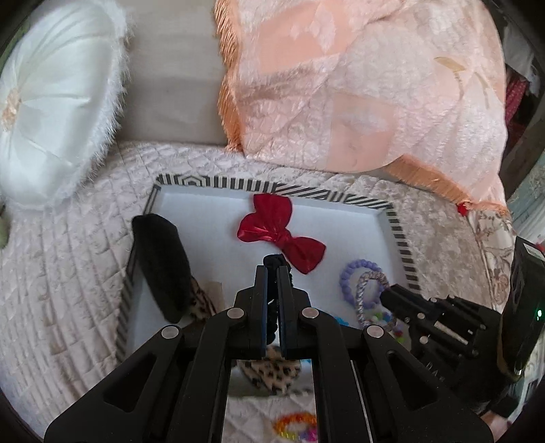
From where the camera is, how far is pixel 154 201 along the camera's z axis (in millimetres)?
221

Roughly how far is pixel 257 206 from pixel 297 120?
0.516ft

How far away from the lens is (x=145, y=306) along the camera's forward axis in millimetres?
176

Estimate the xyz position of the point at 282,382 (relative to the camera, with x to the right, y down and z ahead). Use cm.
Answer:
(1.0, 12.5, 13.1)

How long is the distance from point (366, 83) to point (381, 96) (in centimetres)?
3.1

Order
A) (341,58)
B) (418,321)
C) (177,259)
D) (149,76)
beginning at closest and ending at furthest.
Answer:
(418,321) < (177,259) < (341,58) < (149,76)

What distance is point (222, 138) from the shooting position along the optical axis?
1.127ft

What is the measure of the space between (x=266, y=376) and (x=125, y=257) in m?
0.20

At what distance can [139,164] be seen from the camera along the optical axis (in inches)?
11.36

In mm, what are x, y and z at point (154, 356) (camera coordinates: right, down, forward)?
(-37, 43, 51)

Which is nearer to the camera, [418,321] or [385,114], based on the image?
[418,321]

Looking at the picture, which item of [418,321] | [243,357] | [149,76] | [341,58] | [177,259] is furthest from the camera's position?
[149,76]

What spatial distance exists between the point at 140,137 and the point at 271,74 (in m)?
0.28

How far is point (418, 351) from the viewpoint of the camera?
99 mm

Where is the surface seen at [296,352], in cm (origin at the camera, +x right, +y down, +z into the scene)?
(0.9, 4.5, 6.4)

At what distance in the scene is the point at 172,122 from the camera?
1.043 feet

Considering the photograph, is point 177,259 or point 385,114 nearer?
point 177,259

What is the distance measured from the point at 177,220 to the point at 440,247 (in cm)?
45.2

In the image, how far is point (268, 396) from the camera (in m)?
0.13

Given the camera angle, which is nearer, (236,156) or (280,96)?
(280,96)

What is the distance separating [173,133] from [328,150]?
0.915ft

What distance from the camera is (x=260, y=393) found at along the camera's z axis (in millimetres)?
139

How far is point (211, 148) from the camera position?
346 mm
